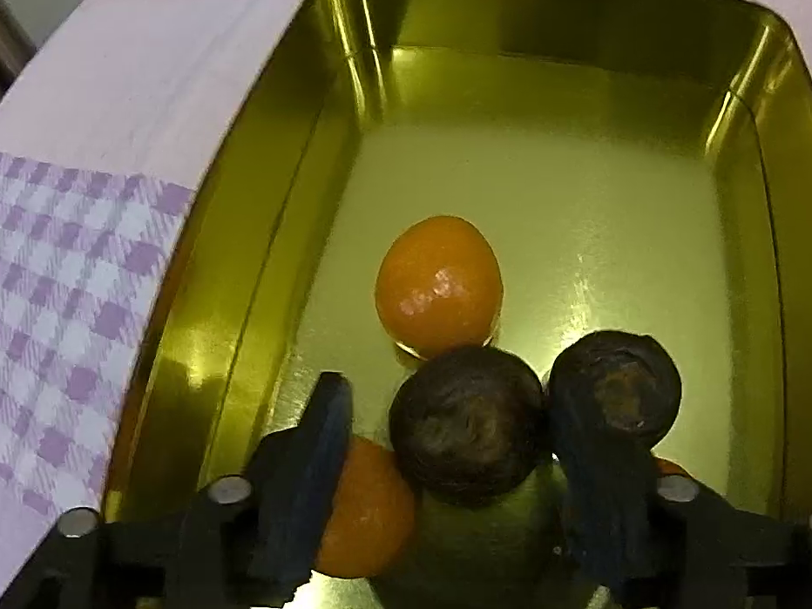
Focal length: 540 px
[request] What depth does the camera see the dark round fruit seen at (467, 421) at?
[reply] Approximately 12 cm.
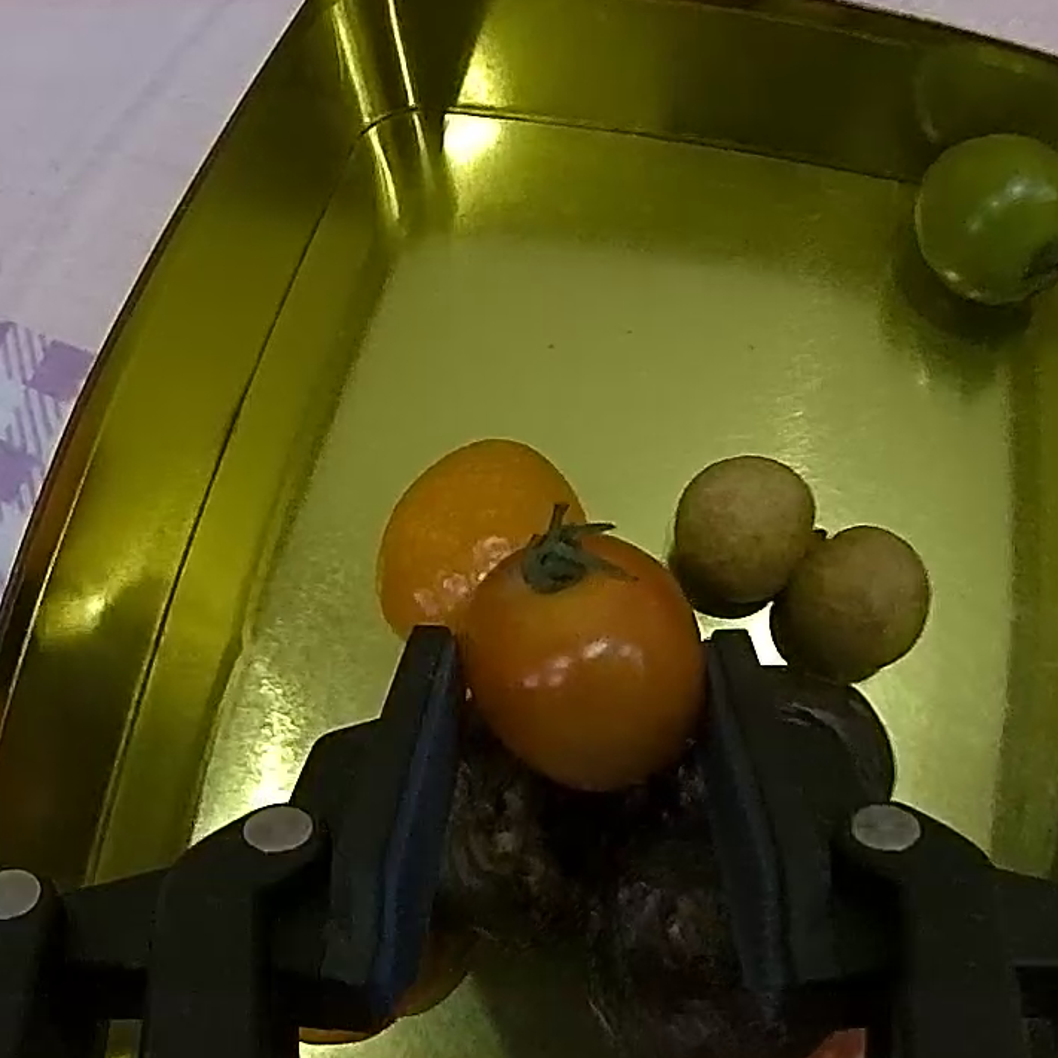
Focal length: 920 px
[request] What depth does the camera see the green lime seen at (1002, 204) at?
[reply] Approximately 16 cm.
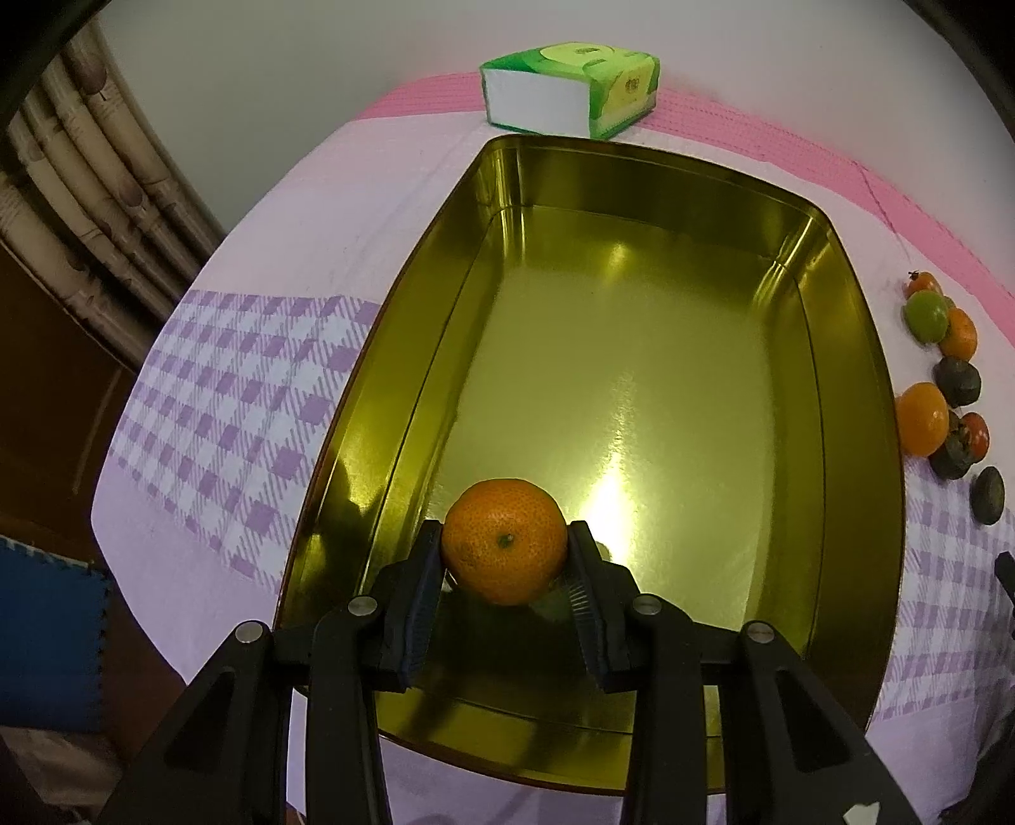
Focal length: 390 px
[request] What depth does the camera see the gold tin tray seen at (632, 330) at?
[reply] Approximately 16 cm.
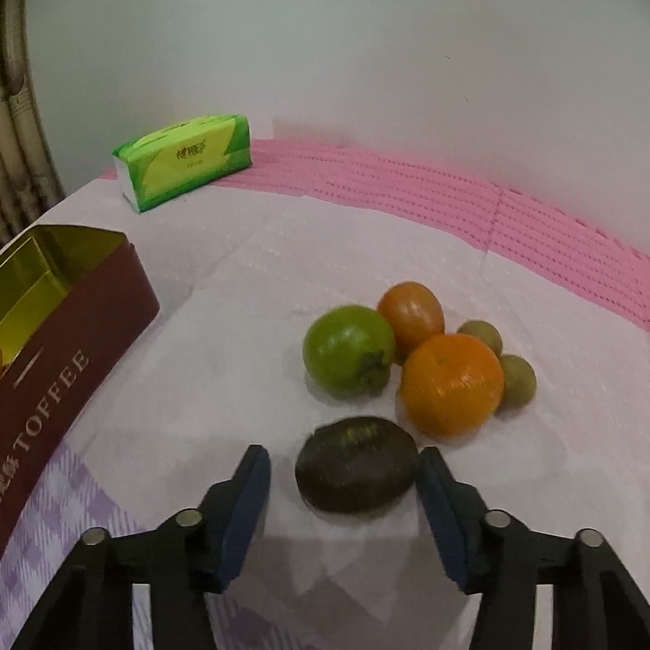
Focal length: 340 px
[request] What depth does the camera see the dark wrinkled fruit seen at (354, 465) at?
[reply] Approximately 10 cm.
